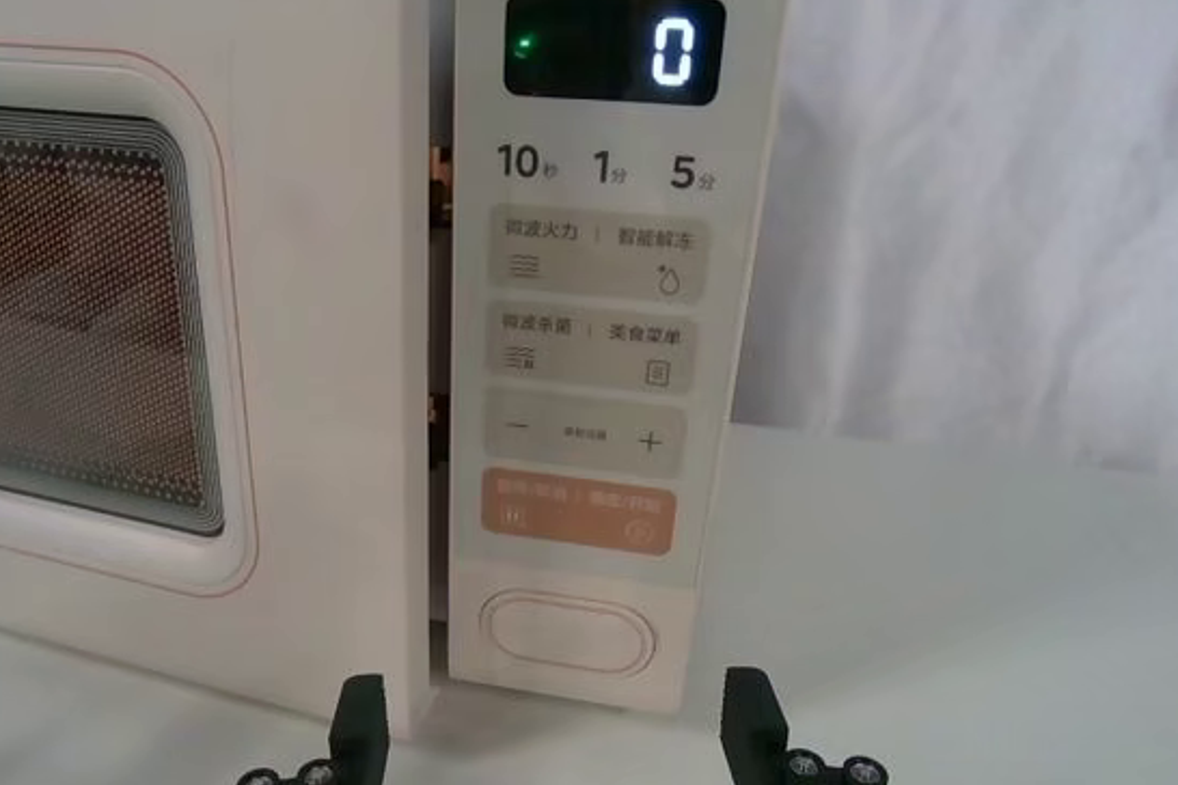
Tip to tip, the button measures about 57 mm.
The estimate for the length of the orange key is 60 mm.
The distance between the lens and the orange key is 262 mm.
